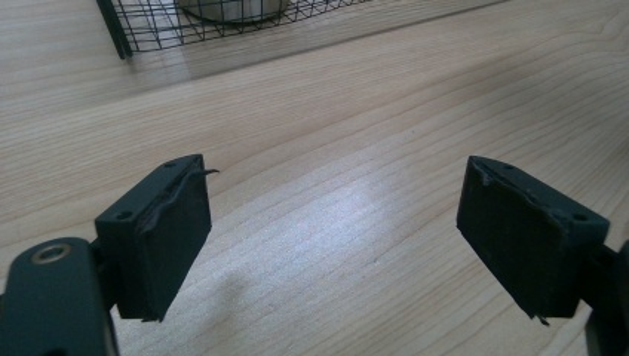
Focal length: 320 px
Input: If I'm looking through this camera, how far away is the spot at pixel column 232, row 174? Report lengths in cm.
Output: 16.1 cm or so.
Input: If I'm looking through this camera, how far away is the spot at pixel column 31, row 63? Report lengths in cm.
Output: 18.5 cm or so.
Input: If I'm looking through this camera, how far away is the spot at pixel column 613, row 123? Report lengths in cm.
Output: 21.9 cm or so.
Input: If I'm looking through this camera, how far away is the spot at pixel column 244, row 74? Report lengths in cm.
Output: 20.0 cm or so.
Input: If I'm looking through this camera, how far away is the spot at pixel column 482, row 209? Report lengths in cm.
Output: 9.1 cm or so.
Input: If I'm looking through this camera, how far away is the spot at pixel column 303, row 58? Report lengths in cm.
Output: 21.5 cm or so.
